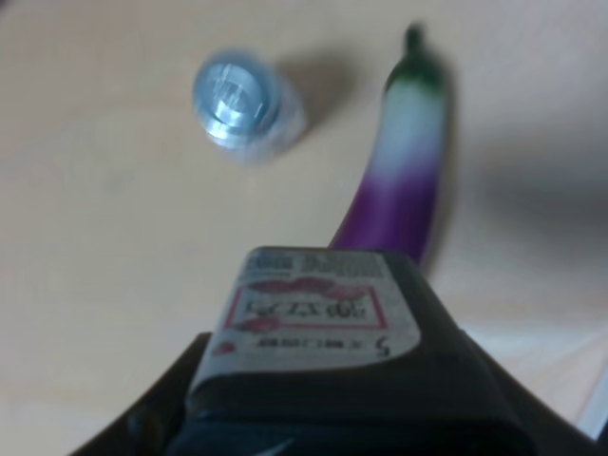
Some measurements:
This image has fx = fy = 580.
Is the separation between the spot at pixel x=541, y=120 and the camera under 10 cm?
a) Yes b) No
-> b
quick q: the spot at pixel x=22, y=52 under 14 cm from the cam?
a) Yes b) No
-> b
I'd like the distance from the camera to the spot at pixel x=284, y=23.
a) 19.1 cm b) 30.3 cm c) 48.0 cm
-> b
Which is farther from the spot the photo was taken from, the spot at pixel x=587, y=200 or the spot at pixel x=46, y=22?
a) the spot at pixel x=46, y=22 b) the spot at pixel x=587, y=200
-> a
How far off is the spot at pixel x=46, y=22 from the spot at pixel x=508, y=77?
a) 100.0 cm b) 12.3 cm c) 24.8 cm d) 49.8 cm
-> c
